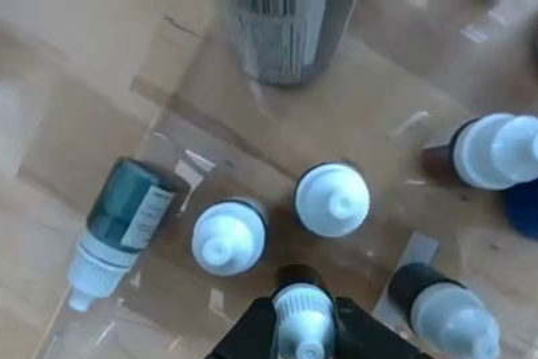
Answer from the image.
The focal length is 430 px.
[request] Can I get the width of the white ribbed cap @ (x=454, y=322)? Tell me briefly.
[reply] 2.3 cm
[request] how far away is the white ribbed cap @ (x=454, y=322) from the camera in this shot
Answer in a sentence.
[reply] It's about 10.0 cm away.
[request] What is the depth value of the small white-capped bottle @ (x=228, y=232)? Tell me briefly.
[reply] About 9.7 cm.
